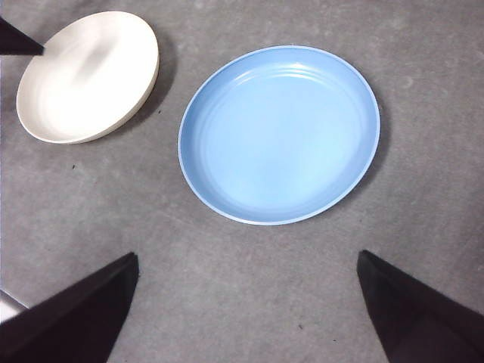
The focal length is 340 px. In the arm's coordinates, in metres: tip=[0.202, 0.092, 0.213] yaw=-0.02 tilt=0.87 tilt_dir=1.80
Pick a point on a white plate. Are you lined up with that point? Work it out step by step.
White plate: pixel (93, 77)
Going straight down, the gripper lands at: (312, 314)
Offset right in the image ≈ -0.256 m
Offset up in the image ≈ 0.290 m
Image right, in the arm's axes = (cos(yaw), sin(yaw)) = (cos(-0.02), sin(-0.02)) = (1.000, -0.020)
Image up, in the arm's axes = (-sin(yaw), cos(yaw)) = (0.020, 1.000)
Move = offset right · image right + offset up · image up = -0.256 · (1.000, -0.020) + 0.290 · (0.020, 1.000) = (-0.250, 0.295) m
Goal = tip + move = (0.202, 0.092) + (-0.250, 0.295) = (-0.048, 0.387) m
Distance to move = √((-0.250)² + 0.295²) = 0.387 m
Lined up (within 0.02 m)? 0.387 ≥ 0.02, so no
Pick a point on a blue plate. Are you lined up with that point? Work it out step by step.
Blue plate: pixel (280, 130)
Going straight down, the gripper lands at: (312, 314)
Offset right in the image ≈ -0.017 m
Offset up in the image ≈ 0.178 m
Image right, in the arm's axes = (cos(yaw), sin(yaw)) = (cos(-0.02), sin(-0.02)) = (1.000, -0.020)
Image up, in the arm's axes = (-sin(yaw), cos(yaw)) = (0.020, 1.000)
Move = offset right · image right + offset up · image up = -0.017 · (1.000, -0.020) + 0.178 · (0.020, 1.000) = (-0.013, 0.178) m
Goal = tip + move = (0.202, 0.092) + (-0.013, 0.178) = (0.189, 0.270) m
Distance to move = √((-0.013)² + 0.178²) = 0.178 m
Lined up (within 0.02 m)? 0.178 ≥ 0.02, so no
